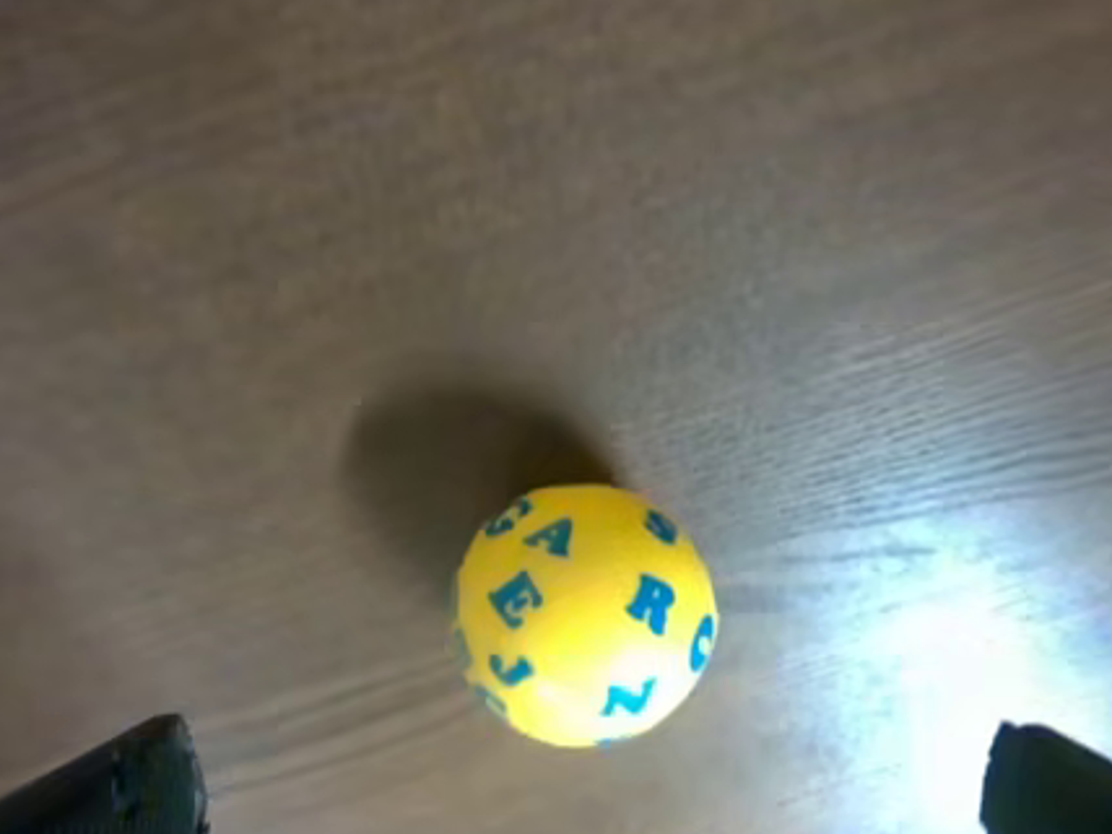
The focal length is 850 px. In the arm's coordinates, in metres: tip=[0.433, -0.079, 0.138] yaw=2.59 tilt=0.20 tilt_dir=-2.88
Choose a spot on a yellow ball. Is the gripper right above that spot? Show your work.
Yellow ball: pixel (585, 591)
Going straight down, the gripper lands at: (532, 432)
Error right in the image ≈ 0.008 m
Error up in the image ≈ -0.022 m
Image right, in the arm's axes = (cos(yaw), sin(yaw)) = (cos(2.59), sin(2.59)) = (-0.852, 0.524)
Image up, in the arm's axes = (-sin(yaw), cos(yaw)) = (-0.524, -0.852)
Move = error right · image right + error up · image up = 0.008 · (-0.852, 0.524) + (-0.022) · (-0.524, -0.852) = (0.005, 0.023) m
Goal = tip + move = (0.433, -0.079) + (0.005, 0.023) = (0.438, -0.056) m
Length of the move = √(0.005² + 0.023²) = 0.024 m
Lined up (within 0.02 m)? 0.024 ≥ 0.02, so no
